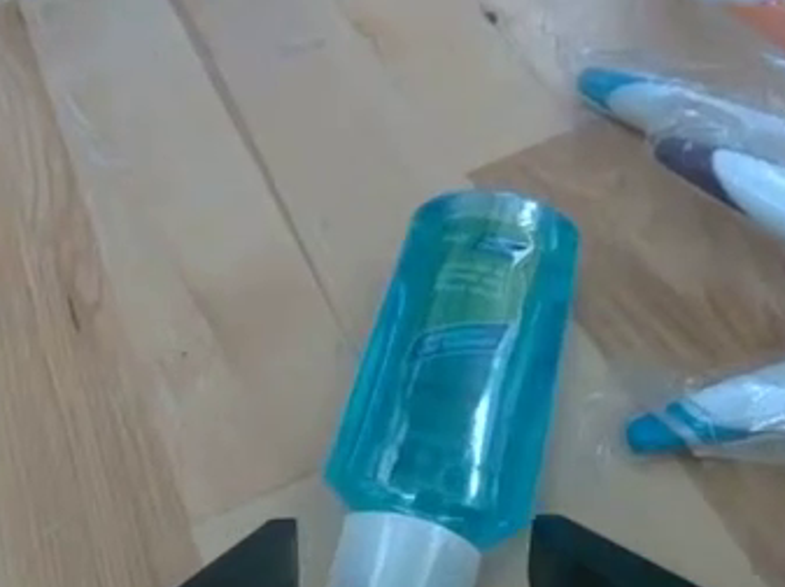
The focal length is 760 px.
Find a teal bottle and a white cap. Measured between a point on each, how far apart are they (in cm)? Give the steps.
Teal bottle: pixel (439, 446), depth ≈ 12.2 cm
White cap: pixel (404, 576), depth ≈ 11.3 cm
Difference across the image ≈ 2.0 cm
Depth difference = 12.2 − 11.3 = 0.9 cm
Total distance = √(difference across the image² + depth difference²) = √(2.0² + 0.9²) = 2.2 cm
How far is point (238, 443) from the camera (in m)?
0.152
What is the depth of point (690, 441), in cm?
13.6
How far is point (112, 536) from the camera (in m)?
0.145
